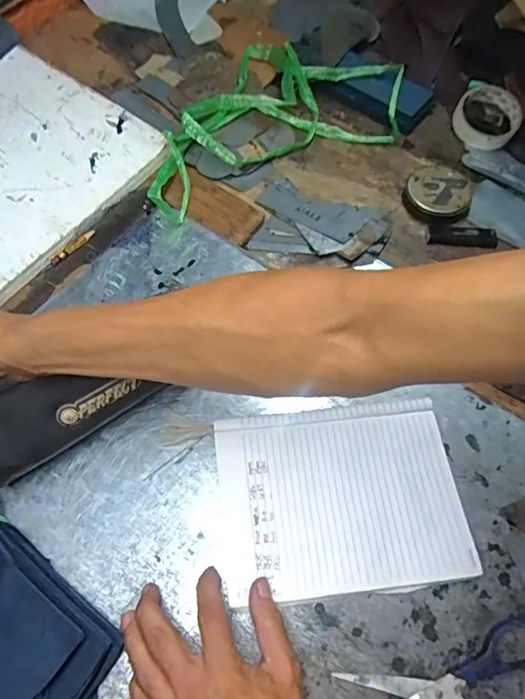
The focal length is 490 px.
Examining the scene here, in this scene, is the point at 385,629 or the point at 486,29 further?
the point at 486,29

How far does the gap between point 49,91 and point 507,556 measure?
2.257ft

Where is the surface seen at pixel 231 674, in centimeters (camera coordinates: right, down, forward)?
(-2.0, 21.4, 32.5)

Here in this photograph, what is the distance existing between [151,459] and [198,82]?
1.671ft

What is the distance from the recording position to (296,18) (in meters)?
0.749

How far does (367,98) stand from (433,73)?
0.115 m

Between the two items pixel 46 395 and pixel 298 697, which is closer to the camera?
pixel 298 697

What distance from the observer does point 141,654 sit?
34.8cm

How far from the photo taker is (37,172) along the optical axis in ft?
1.800

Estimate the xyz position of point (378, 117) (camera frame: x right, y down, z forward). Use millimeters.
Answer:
(162, -322, 686)

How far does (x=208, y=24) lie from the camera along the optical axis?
73.4 cm

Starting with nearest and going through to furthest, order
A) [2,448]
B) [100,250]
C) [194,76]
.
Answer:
[2,448] → [100,250] → [194,76]

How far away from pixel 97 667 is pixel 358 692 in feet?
0.612

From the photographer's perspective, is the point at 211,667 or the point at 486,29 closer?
the point at 211,667

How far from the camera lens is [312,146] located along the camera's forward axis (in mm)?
643

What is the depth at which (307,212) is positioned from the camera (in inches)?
23.10

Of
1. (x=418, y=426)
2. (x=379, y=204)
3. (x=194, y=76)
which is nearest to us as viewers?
(x=418, y=426)

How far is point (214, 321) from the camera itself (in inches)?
12.20

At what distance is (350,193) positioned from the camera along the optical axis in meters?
0.610

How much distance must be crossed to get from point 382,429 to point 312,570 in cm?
13.1

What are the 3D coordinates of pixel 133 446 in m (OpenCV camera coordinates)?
(-0.114, 0.086, 0.439)

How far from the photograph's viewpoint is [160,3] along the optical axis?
745 millimetres

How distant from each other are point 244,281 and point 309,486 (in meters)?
0.197
